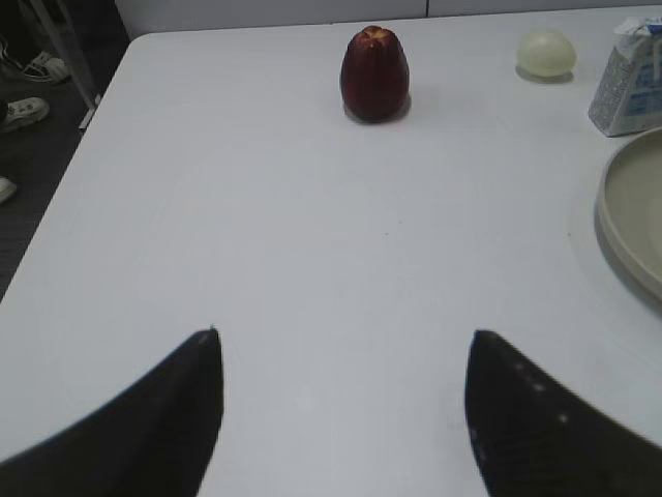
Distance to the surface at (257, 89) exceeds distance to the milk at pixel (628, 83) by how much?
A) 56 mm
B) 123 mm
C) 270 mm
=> B) 123 mm
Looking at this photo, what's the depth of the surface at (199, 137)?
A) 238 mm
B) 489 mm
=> B) 489 mm
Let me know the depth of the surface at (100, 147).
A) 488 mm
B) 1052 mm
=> A) 488 mm
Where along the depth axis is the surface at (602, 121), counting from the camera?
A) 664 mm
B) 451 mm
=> B) 451 mm
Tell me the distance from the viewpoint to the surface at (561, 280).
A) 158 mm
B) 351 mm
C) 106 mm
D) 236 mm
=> B) 351 mm
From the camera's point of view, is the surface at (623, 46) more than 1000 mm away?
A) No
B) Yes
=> A) No
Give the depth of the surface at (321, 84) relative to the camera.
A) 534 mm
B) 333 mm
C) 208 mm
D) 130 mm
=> A) 534 mm
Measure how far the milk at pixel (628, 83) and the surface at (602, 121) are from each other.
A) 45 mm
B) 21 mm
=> A) 45 mm
